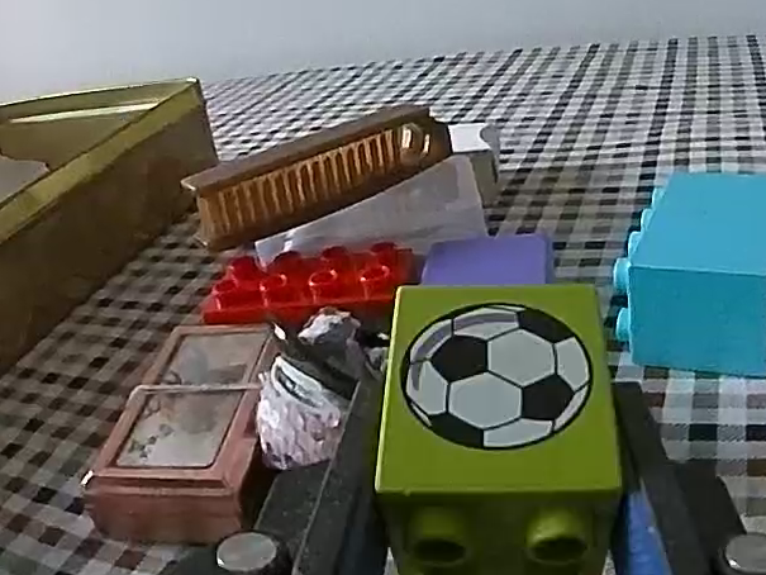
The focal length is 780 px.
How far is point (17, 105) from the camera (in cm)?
41.2
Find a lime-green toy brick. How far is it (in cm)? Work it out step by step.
Pixel: (500, 471)
Edge pixels: (379, 445), (618, 445)
Span in pixels = 618 - 379 = 239 px
Actual span ≈ 3.1 cm
Depth = focal length * actual span / span in pixels = 780 * 3.1 / 239 = 10.1 cm
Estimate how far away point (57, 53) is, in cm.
64.9
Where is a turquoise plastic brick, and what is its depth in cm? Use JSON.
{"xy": [698, 271], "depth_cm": 18.4}
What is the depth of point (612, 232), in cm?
27.4
